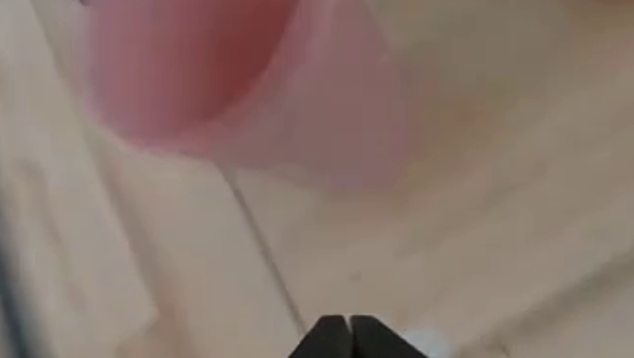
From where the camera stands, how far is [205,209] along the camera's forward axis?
12.75 inches

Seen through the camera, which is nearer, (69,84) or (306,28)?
(306,28)

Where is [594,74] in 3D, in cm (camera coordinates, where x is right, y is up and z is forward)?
(9.0, 3.4, 21.2)

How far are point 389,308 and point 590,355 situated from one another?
77mm

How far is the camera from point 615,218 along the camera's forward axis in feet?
0.656

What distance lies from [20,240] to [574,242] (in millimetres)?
329

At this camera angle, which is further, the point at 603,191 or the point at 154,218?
the point at 154,218

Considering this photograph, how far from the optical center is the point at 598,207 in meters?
0.203

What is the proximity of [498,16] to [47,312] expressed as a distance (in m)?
0.298

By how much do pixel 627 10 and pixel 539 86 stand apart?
1.37 inches

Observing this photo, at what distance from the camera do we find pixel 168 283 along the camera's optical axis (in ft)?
1.072

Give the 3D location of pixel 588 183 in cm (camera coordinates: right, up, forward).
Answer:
(8.7, -0.2, 20.6)

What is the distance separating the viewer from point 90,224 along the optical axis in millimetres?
362

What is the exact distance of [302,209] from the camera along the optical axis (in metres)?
0.253

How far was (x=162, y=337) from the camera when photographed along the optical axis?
32.2 centimetres

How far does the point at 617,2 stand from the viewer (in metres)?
0.213

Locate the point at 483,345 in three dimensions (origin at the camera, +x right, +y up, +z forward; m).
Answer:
(0.066, -0.067, 0.249)

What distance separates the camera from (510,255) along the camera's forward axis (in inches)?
8.33

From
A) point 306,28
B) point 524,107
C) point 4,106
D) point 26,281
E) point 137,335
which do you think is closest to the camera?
point 306,28

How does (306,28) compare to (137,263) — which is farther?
(137,263)

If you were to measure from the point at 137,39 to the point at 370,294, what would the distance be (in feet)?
0.395

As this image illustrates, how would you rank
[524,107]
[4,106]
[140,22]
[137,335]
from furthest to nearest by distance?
[4,106], [137,335], [524,107], [140,22]

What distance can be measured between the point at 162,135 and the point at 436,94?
0.357 ft
